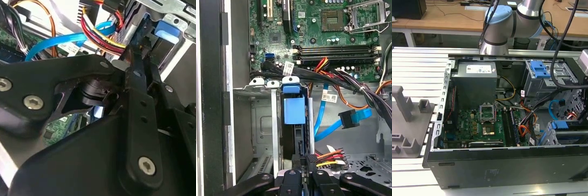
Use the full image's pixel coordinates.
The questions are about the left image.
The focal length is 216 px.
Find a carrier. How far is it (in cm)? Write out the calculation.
Pixel: (169, 31)
Edges: (155, 26), (178, 37)
Size in pixels = √((178 − 155)² + (37 − 26)²) = 25 px
True size ≈ 1.7 cm
Depth = focal length × true size ÷ size in pixels = 216 × 1.7 ÷ 25 = 14.7 cm
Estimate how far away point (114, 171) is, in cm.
6.5
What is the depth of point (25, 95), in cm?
7.0
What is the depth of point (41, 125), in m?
0.068
